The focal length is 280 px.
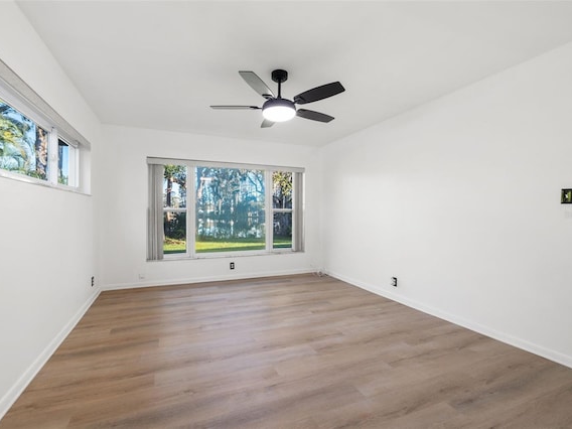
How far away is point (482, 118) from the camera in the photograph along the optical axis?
111 inches

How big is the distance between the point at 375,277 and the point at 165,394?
321 cm

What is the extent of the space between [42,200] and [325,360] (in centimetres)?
258

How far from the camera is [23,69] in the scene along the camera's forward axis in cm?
181

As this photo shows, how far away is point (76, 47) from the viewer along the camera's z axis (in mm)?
2182

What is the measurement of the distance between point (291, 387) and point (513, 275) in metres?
2.24

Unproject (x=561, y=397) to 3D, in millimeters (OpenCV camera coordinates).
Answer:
(1810, 1204, 1884)

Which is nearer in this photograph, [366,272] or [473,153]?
[473,153]

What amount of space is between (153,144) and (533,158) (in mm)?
4690

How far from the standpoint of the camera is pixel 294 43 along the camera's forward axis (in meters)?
2.16

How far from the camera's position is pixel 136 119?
3850 millimetres

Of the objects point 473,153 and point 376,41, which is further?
point 473,153

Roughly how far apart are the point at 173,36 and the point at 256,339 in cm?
264

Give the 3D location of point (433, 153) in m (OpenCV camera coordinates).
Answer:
(1.73, -0.72, 3.33)

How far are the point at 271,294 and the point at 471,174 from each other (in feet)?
9.42

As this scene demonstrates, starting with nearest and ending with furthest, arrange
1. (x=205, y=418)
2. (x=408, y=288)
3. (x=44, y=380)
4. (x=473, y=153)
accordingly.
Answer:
(x=205, y=418) → (x=44, y=380) → (x=473, y=153) → (x=408, y=288)

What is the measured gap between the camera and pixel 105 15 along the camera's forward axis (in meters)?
1.83

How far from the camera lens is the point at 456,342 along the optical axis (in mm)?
2629

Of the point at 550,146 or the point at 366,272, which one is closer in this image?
the point at 550,146

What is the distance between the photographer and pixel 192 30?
6.59ft

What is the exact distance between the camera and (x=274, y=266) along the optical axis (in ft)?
17.1

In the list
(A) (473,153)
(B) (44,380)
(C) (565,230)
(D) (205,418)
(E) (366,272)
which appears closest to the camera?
(D) (205,418)

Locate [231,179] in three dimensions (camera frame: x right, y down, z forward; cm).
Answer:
(-102, -64, 512)
